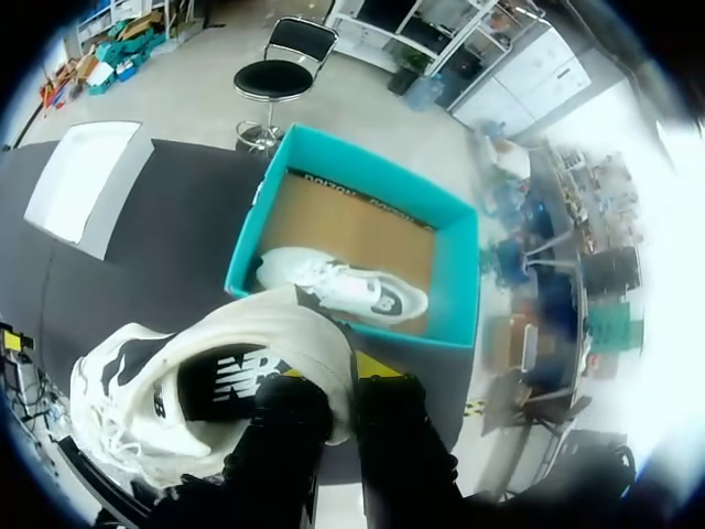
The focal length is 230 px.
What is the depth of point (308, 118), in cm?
144.2
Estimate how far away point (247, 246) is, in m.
0.318
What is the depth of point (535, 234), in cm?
196.7
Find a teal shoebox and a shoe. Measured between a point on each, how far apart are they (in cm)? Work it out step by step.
Teal shoebox: at (312, 151), depth ≈ 38.8 cm
Shoe: at (370, 294), depth ≈ 35.8 cm
Difference across the image ≈ 27.3 cm
Depth difference = 38.8 - 35.8 = 3.0 cm
Total distance = √(difference across the image² + depth difference²) = √(27.3² + 3.0²) = 27.5 cm
